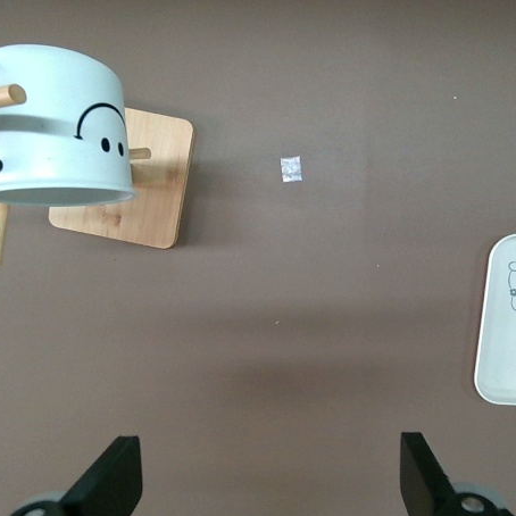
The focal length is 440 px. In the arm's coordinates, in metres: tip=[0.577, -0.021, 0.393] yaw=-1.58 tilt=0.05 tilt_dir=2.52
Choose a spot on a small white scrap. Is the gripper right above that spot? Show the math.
Small white scrap: pixel (291, 171)
Spot straight below the gripper: (302, 285)
Gap right in the picture ~ -0.011 m
Gap up in the picture ~ 0.144 m
Picture right, in the arm's axes = (cos(yaw), sin(yaw)) = (cos(-1.58), sin(-1.58)) = (-0.009, -1.000)
Picture up, in the arm's axes = (-sin(yaw), cos(yaw)) = (1.000, -0.009)
Move = gap right * picture right + gap up * picture up = -0.011 * (-0.009, -1.000) + 0.144 * (1.000, -0.009) = (0.144, 0.010) m
Target = tip + move = (0.577, -0.021) + (0.144, 0.010) = (0.721, -0.011) m
Distance to move = sqrt(0.144**2 + 0.010**2) = 0.144 m
Lined up (within 0.02 m)? 0.144 >= 0.02, so no
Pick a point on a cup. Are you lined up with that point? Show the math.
Cup: pixel (53, 124)
Spot straight below the gripper: (302, 285)
Gap right in the picture ~ -0.141 m
Gap up in the picture ~ 0.145 m
Picture right, in the arm's axes = (cos(yaw), sin(yaw)) = (cos(-1.58), sin(-1.58)) = (-0.009, -1.000)
Picture up, in the arm's axes = (-sin(yaw), cos(yaw)) = (1.000, -0.009)
Move = gap right * picture right + gap up * picture up = -0.141 * (-0.009, -1.000) + 0.145 * (1.000, -0.009) = (0.146, 0.140) m
Target = tip + move = (0.577, -0.021) + (0.146, 0.140) = (0.723, 0.119) m
Distance to move = sqrt(0.146**2 + 0.140**2) = 0.202 m
Lined up (within 0.02 m)? 0.202 >= 0.02, so no
